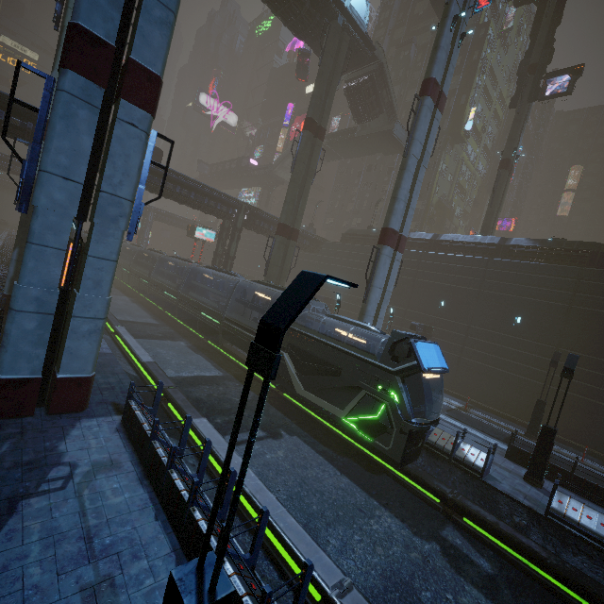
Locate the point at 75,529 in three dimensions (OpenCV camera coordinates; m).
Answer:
(-4.24, 4.25, 5.64)

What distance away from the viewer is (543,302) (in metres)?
22.9

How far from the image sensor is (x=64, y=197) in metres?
7.84

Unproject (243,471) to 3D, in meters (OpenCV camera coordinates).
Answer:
(-0.54, 1.54, 2.74)

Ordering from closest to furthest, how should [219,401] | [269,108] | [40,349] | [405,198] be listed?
[40,349]
[219,401]
[405,198]
[269,108]

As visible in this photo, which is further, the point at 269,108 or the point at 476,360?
the point at 269,108

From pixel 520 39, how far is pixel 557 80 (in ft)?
118

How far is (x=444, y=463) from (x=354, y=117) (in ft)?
120

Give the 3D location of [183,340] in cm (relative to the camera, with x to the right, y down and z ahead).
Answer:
(-939, 303, 2395)

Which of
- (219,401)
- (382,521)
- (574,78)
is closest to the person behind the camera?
(382,521)

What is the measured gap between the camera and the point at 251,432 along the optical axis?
2.72 m

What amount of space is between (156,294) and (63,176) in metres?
25.1

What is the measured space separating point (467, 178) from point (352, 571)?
56.3 metres

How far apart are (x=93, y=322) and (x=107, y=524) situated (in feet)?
17.4

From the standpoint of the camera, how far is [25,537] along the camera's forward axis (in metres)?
5.28

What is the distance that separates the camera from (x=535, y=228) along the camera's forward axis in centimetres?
7200

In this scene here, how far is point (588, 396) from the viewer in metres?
20.4

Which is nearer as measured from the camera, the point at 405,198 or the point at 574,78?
the point at 405,198

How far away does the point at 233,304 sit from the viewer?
21.5 metres

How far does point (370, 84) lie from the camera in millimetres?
32125

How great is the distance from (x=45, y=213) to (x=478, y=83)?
51976 millimetres

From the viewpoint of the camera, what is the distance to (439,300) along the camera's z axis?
93.5ft

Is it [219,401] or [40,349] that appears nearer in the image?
[40,349]
